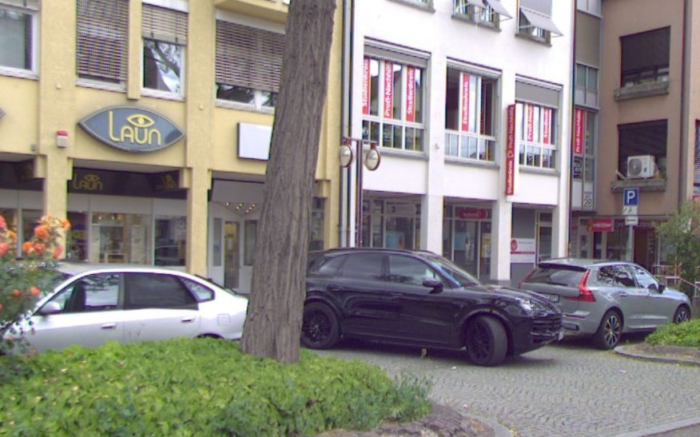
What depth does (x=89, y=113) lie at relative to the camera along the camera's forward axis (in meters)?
17.2

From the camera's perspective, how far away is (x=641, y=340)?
15585 mm

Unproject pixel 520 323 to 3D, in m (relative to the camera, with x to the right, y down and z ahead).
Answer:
(2.59, 1.53, 11.79)

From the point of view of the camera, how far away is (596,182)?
30.3 meters

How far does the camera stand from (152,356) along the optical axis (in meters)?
6.52

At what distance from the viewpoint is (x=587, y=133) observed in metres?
30.0

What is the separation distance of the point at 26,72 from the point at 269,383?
12.9 meters

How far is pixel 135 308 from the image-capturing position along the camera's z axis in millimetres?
9366

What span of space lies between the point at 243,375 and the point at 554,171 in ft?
73.5

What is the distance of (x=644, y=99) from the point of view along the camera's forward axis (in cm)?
2918

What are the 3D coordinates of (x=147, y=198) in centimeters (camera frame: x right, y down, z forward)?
(-514, -47, 2071)

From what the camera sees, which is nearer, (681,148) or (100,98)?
(100,98)

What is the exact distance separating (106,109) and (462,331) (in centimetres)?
942

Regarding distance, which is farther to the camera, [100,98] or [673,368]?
[100,98]

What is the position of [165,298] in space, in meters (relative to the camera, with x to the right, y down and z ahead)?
(-2.20, 0.93, 9.65)

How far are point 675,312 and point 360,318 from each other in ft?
24.5

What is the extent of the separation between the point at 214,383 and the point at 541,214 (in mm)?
26085

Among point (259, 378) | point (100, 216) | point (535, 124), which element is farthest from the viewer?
point (535, 124)

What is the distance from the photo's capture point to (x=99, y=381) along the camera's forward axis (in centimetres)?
550

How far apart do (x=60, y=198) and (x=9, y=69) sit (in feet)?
8.55

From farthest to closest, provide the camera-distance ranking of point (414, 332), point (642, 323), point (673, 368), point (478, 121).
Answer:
point (478, 121) → point (642, 323) → point (414, 332) → point (673, 368)

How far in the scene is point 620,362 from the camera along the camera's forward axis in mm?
12045

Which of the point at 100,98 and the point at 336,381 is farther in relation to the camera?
the point at 100,98
